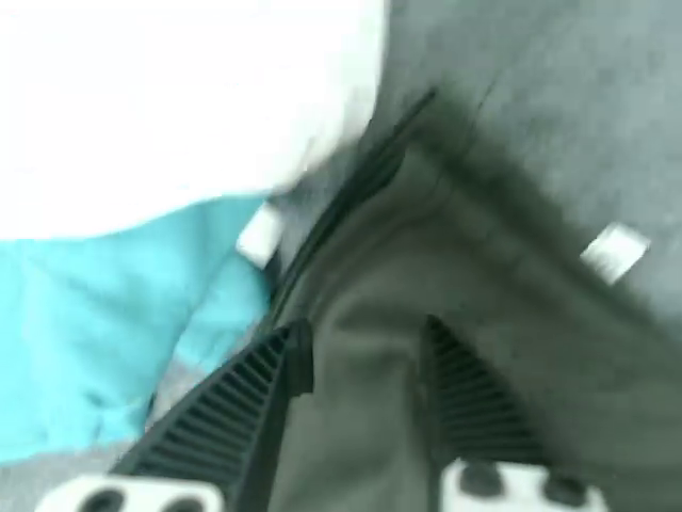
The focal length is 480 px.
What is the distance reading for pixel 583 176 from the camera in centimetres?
16.3

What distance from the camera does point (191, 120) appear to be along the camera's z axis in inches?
3.88

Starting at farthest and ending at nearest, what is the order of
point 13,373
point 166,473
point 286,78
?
point 13,373 → point 286,78 → point 166,473

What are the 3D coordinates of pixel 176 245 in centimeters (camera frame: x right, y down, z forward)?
(-4.0, -0.3, 11.8)

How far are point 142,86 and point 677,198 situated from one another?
0.17 meters

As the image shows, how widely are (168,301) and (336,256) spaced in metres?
0.06

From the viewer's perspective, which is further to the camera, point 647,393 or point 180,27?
point 647,393

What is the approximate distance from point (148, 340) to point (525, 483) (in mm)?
85

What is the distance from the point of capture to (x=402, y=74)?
156 mm

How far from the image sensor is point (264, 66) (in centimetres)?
10.3

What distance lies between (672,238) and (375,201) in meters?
0.10

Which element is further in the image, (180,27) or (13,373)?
(13,373)

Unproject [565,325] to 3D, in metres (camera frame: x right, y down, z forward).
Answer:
(0.073, 0.022, 0.156)

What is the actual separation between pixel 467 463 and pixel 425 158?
10.2cm

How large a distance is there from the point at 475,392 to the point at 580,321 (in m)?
0.07

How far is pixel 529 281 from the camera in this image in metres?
0.15

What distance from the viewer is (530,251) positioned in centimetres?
15.3

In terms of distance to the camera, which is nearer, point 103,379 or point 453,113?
point 103,379

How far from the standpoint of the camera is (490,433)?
0.288 ft

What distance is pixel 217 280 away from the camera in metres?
0.14

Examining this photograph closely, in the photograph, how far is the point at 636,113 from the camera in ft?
0.52

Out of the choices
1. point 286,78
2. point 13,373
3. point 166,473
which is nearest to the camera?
point 166,473

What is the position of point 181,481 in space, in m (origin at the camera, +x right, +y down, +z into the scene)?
(-0.026, 0.036, 0.078)
